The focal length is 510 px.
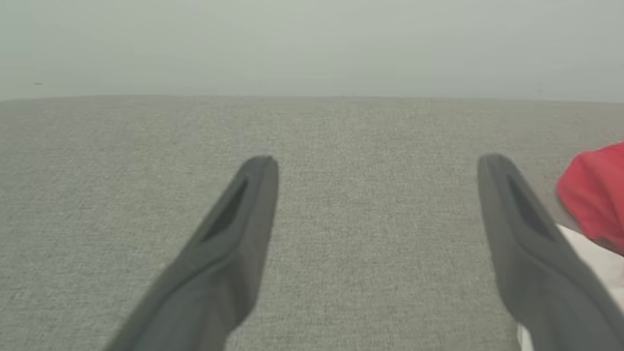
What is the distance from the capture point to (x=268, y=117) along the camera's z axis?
0.450 m

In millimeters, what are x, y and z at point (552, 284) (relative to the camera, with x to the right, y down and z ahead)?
(35, 16, 71)

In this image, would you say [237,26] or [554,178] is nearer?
[554,178]

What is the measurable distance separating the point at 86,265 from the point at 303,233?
117 mm

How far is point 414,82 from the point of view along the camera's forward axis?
643mm

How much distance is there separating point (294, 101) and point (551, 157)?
0.237 meters

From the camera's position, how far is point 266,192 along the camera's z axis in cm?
9.8

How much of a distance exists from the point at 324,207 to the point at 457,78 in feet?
1.259

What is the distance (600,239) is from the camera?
0.928 feet

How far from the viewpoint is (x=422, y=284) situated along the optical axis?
27.3 cm

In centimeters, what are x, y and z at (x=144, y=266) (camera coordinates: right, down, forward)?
(-9.0, 4.9, 29.7)

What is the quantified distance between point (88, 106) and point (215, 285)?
0.447m

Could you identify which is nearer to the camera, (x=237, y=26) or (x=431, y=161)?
(x=431, y=161)

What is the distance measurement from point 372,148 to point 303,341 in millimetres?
177

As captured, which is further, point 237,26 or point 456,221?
point 237,26

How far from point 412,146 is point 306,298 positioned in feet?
0.549

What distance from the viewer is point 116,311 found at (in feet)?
0.901

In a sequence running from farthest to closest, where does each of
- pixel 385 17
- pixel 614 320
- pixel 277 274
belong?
1. pixel 385 17
2. pixel 277 274
3. pixel 614 320

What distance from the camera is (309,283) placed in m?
0.279

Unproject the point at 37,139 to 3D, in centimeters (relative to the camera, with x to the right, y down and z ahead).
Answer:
(-21.2, -2.9, 42.8)

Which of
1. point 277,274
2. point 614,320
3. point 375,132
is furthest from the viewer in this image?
point 375,132

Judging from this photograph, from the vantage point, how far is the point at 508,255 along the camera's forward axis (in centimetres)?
8.0

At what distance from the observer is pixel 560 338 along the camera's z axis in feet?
0.216
